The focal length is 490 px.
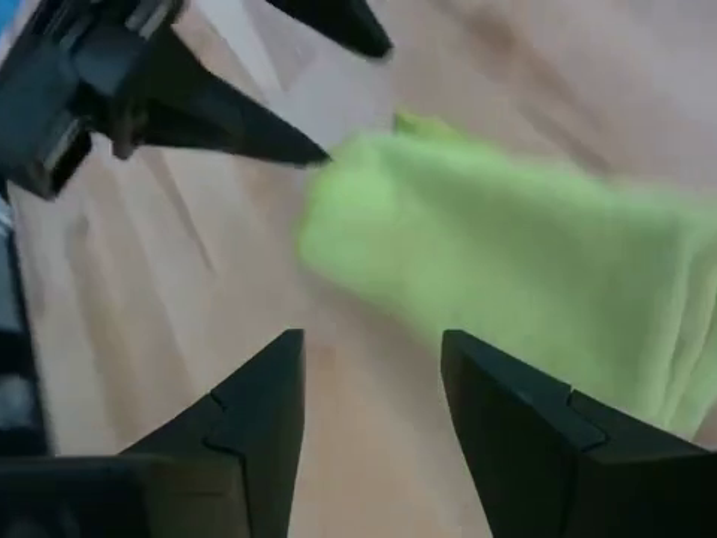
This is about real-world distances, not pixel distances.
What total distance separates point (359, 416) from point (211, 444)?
16.7cm

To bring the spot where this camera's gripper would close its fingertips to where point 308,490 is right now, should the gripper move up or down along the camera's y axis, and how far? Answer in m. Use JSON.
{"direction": "down", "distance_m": 0.083}

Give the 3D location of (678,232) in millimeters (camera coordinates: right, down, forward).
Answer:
(89, -10, 138)

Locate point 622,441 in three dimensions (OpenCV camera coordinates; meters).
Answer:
(0.033, 0.022, 0.063)

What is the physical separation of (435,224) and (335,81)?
0.130 m

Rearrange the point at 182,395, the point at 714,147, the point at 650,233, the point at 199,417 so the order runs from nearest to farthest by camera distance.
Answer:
1. the point at 199,417
2. the point at 650,233
3. the point at 714,147
4. the point at 182,395

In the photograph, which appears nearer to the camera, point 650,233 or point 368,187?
point 650,233

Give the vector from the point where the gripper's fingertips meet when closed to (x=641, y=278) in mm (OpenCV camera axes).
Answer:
(74, -16, 32)

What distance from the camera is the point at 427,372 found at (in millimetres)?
206

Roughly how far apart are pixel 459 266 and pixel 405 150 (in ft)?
0.168

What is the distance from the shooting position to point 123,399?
0.305 m

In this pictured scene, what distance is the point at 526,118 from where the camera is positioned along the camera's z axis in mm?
208

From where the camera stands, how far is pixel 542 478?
0.225 ft

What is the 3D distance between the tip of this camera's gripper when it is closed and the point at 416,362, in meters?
0.104

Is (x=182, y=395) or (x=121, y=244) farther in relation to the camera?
(x=121, y=244)

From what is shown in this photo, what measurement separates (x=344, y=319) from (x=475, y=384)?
0.146m

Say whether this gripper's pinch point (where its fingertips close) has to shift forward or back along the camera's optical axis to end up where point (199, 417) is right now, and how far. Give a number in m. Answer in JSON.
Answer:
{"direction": "back", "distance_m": 0.046}

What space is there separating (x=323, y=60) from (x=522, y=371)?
0.243 m

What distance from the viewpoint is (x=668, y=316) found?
0.138m

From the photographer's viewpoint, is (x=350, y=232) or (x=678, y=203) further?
(x=350, y=232)

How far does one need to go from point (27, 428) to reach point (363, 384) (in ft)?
0.961

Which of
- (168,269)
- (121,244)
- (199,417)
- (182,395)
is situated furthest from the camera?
(121,244)

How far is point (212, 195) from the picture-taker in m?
0.304

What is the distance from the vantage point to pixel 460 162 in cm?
17.8

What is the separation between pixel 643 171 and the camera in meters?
0.181

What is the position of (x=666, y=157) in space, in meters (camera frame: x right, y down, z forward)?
(0.111, -0.040, 0.178)

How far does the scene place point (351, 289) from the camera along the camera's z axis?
0.207 metres
